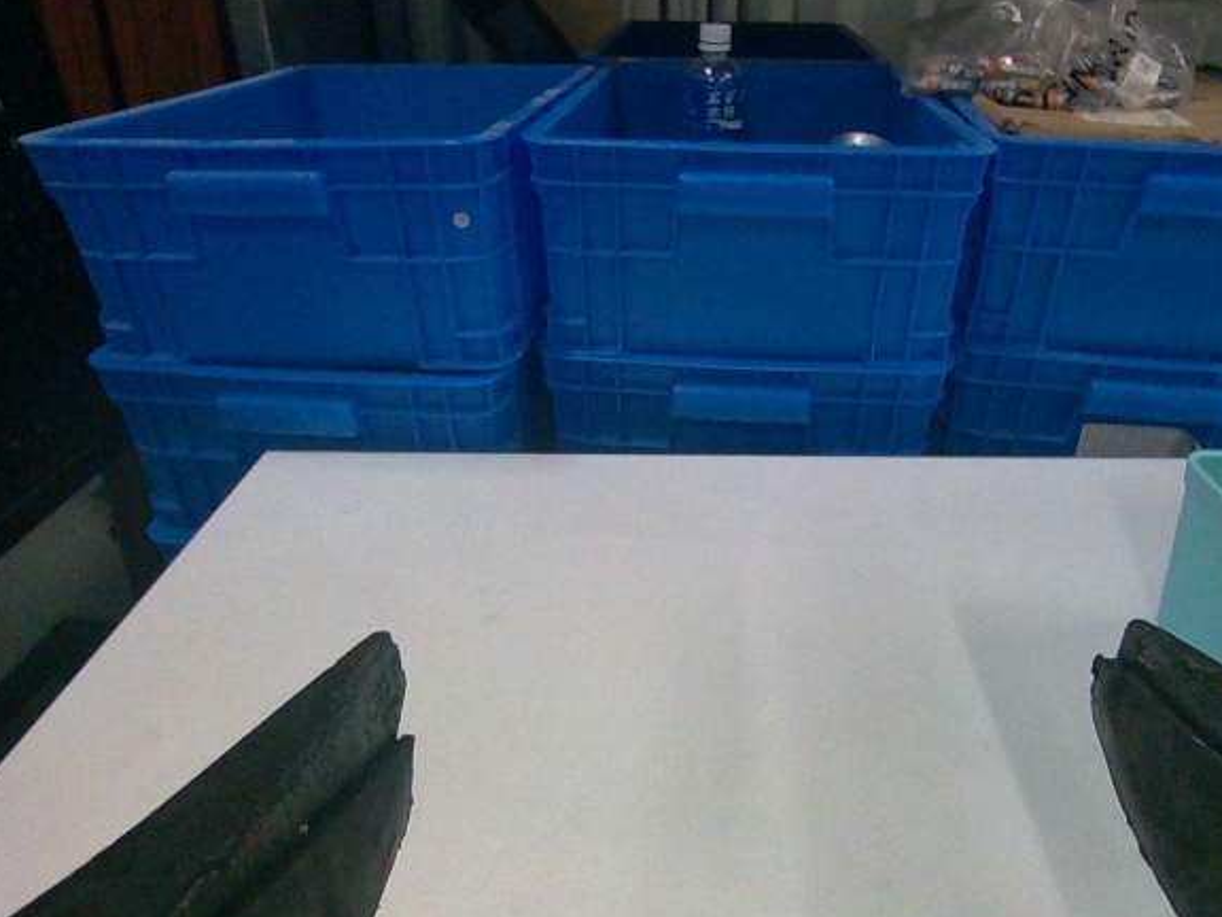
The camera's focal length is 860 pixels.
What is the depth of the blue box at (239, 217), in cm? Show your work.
Real size ≈ 31.2 cm
Edges: (66, 217), (537, 217)
Apparent size = 537 − 66 = 471 px
Distance from the camera = focal length × real size ÷ apparent size = 860 × 31.2 ÷ 471 = 57.0 cm
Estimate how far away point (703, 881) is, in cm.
34.0
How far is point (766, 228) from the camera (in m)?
0.591
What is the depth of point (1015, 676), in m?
0.438
